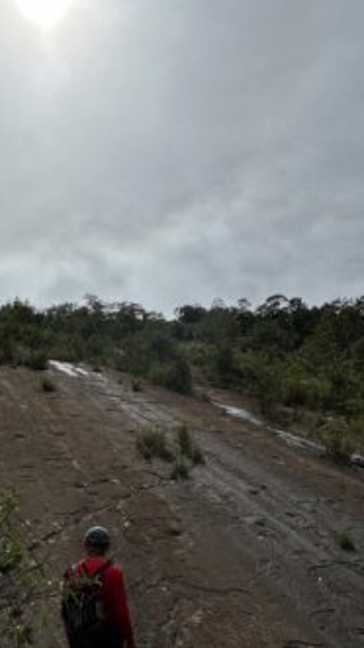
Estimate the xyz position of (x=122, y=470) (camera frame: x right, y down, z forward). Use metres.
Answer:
(-0.90, 2.21, 9.03)

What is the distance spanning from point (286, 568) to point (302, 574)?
0.60ft

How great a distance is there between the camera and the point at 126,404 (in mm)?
13289

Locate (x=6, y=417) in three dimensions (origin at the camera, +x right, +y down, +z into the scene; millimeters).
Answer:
(-3181, 1732, 10999)

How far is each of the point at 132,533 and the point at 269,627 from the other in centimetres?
217

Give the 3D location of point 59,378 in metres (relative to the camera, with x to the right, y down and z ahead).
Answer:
(-2.98, 1.37, 14.82)

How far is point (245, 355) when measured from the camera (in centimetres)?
1954

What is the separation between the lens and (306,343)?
24107 millimetres

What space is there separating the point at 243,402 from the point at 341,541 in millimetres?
8241

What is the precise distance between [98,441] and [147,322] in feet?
45.7

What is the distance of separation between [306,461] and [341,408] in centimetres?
427

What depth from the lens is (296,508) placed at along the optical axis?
8.25 metres

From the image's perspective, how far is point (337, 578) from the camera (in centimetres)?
635

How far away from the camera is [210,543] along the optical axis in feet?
22.9

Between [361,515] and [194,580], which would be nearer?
[194,580]

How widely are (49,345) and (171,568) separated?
1311cm

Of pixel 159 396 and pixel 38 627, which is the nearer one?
pixel 38 627

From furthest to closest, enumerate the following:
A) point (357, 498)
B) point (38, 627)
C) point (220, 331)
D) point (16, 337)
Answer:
point (220, 331), point (16, 337), point (357, 498), point (38, 627)

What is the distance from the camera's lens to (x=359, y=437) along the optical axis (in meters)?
11.6

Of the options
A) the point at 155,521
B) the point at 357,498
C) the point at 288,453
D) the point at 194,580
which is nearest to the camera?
the point at 194,580

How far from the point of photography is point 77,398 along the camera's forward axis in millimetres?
13193

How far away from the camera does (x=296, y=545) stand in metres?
7.09

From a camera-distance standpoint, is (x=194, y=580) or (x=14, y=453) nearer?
(x=194, y=580)
